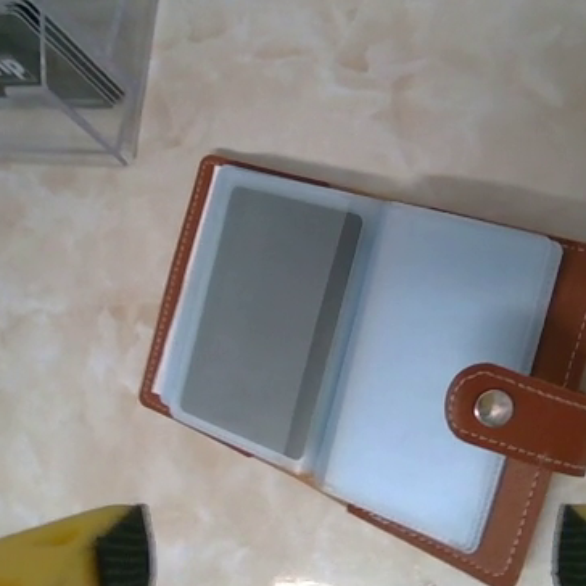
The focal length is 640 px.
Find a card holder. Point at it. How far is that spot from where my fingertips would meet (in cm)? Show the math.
Where the fingertips would meet: at (355, 535), depth: about 9.3 cm
Card holder: at (330, 317), depth: about 21.0 cm
Ahead = object depth - fingertip depth = 21.0 - 9.3 = 11.7 cm
Right of the fingertips: about -0.7 cm
Down from the fingertips: about -2.8 cm
Distance = sqrt(ahead^2 + right^2 + down^2) = sqrt(11.7^2 + (-0.7)^2 + (-2.8)^2) = 12.1 cm
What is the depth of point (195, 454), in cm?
24.9
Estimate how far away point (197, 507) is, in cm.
24.7
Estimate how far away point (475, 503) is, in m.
0.183
